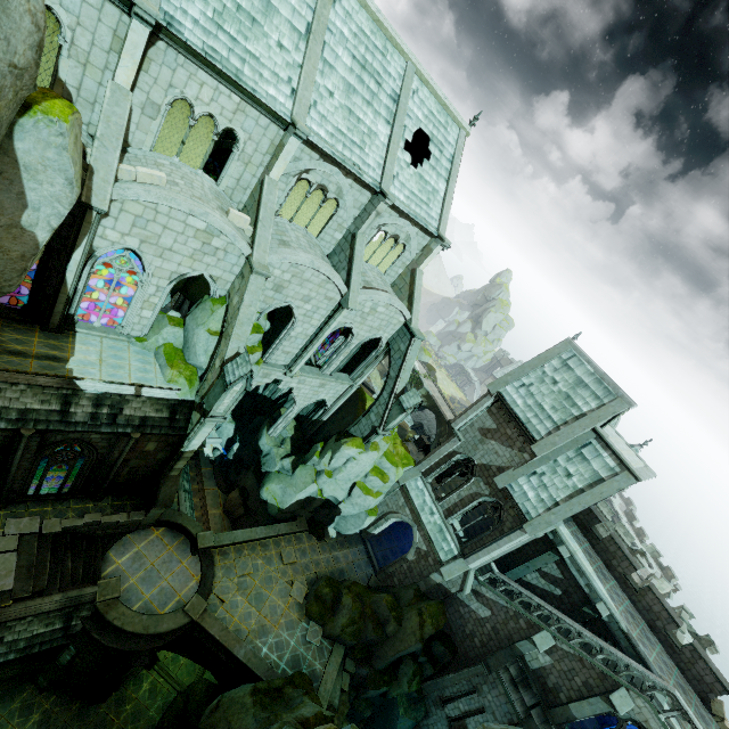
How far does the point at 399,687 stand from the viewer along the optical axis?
2284 centimetres

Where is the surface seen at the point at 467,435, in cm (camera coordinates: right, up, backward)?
(736, -508, -2602)

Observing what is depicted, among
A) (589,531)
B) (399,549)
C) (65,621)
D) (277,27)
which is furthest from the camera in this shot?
(399,549)

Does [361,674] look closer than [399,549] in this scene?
Yes

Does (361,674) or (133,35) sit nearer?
(133,35)

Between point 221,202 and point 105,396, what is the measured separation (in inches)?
381

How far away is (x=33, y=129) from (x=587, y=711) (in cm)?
3176

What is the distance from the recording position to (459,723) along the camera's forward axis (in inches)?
894

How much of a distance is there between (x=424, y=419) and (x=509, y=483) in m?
38.6

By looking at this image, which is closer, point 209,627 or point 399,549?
point 209,627

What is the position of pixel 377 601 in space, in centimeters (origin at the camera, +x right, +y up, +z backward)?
(85, -1540, -2364)

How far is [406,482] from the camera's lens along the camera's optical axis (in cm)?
2767

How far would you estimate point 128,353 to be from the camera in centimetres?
1658

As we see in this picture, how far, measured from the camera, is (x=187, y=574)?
2034 cm

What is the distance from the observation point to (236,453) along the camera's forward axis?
33.7 metres

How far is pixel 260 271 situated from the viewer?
1578 cm

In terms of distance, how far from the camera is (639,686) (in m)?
18.4

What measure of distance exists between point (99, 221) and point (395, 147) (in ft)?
49.1

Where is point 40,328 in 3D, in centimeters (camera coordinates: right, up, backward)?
(-1295, 143, -1456)

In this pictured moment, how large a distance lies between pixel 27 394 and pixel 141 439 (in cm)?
462

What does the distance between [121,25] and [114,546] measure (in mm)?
22456

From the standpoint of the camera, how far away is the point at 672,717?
56.1 ft

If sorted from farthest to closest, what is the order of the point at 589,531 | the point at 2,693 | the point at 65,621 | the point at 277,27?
1. the point at 589,531
2. the point at 2,693
3. the point at 65,621
4. the point at 277,27
